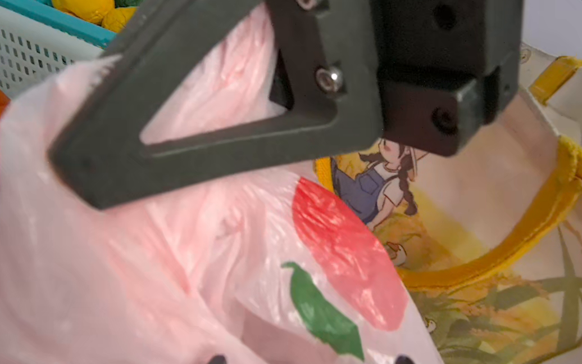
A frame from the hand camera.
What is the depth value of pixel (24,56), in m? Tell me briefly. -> Looking through the camera, pixel (24,56) is about 0.376 m away.
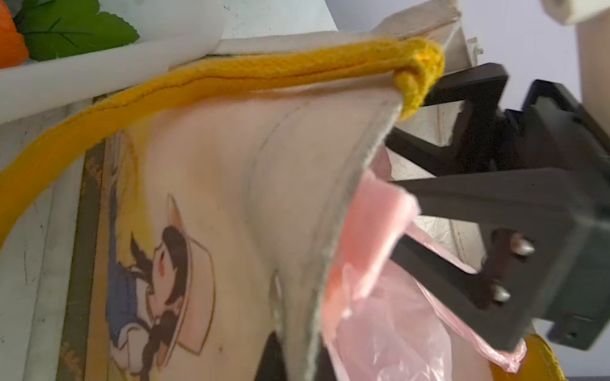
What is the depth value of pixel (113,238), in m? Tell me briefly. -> Looking through the camera, pixel (113,238) is about 0.220 m away.
